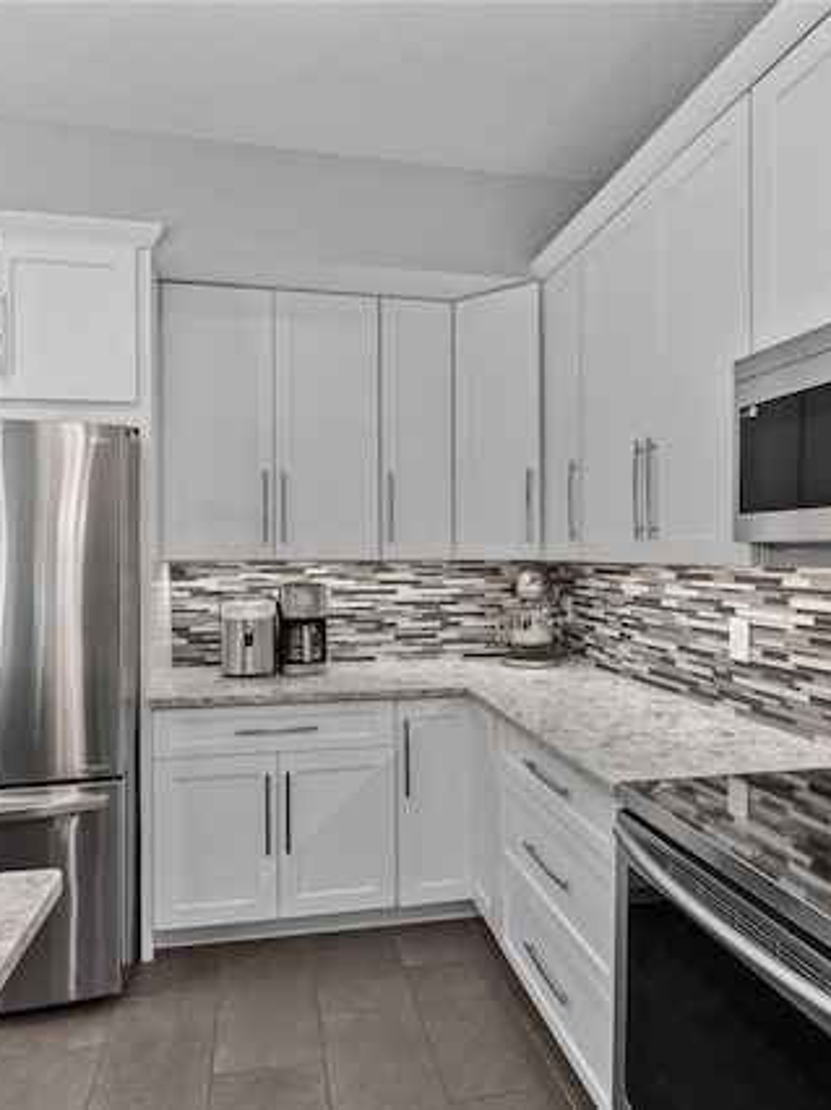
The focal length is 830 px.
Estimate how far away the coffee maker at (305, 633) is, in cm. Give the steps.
Opposite edges: (302, 581), (302, 674)
True span ~ 34.6 cm
Span in pixels = 674 - 581 = 93 px
Depth = focal length * true span / span in pixels = 830 * 34.6 / 93 = 308.8 cm
